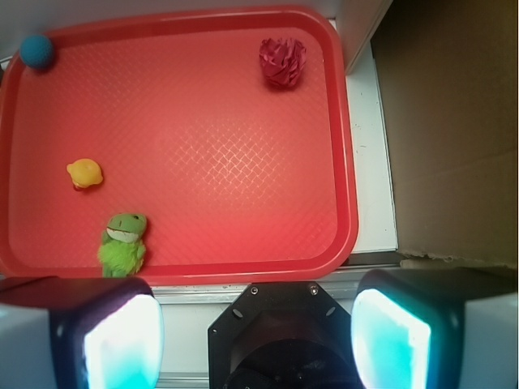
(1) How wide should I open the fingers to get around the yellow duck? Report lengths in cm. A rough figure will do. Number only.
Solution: 3
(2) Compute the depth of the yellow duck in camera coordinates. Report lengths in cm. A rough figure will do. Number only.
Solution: 30
